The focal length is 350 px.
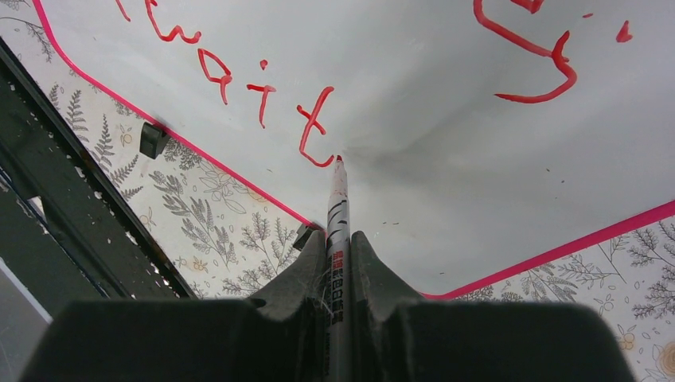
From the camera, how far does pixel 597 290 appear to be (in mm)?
298

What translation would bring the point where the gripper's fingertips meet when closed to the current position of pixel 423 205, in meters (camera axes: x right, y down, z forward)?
(0.048, -0.012, 0.046)

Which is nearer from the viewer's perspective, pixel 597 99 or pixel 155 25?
pixel 597 99

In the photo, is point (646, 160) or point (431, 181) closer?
point (646, 160)

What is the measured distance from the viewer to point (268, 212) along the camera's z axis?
301 millimetres

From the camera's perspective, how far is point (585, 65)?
0.110 meters

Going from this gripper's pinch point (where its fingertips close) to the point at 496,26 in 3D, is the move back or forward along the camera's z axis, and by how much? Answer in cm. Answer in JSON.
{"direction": "back", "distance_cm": 3.5}

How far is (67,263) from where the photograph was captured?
1.041 ft

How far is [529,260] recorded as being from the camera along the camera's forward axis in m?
0.188

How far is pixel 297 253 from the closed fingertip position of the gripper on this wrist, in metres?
0.164

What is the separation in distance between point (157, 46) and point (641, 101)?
9.15 inches

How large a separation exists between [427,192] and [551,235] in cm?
6.3

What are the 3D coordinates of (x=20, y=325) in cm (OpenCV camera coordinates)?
(-31.2, 12.7, 33.2)

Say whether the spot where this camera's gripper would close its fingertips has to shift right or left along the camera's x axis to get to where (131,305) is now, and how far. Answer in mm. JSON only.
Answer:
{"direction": "left", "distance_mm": 19}

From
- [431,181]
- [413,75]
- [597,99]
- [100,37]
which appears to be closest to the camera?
[597,99]

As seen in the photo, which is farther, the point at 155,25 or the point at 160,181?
the point at 160,181

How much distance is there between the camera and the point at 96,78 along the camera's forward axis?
25.8 cm

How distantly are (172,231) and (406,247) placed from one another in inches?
8.28

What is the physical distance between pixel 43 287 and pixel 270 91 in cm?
31.5

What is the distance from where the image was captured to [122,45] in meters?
0.215

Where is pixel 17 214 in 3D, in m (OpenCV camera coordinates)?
(-0.294, 0.018, 0.311)

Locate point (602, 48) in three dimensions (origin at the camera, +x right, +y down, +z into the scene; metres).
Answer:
(0.081, -0.045, 0.105)

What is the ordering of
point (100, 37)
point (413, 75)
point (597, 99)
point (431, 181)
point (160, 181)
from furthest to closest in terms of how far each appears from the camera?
point (160, 181) > point (100, 37) > point (431, 181) > point (413, 75) > point (597, 99)

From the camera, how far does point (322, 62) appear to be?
0.157 meters

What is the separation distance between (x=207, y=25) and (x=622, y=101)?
0.590 feet

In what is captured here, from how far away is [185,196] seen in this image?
0.303 m

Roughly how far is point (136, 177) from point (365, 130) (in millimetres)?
232
